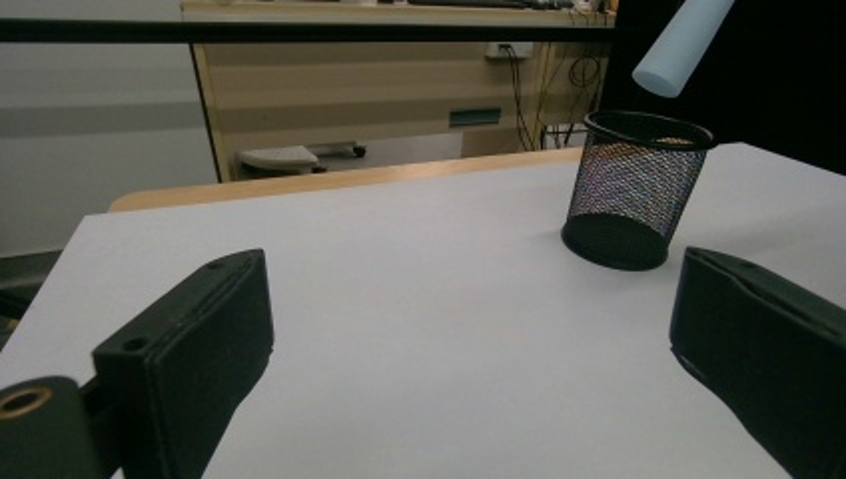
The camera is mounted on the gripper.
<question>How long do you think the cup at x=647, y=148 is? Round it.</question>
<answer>I make the cup at x=647, y=148 about 12cm.</answer>
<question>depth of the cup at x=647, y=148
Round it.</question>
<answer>That's 28cm.</answer>
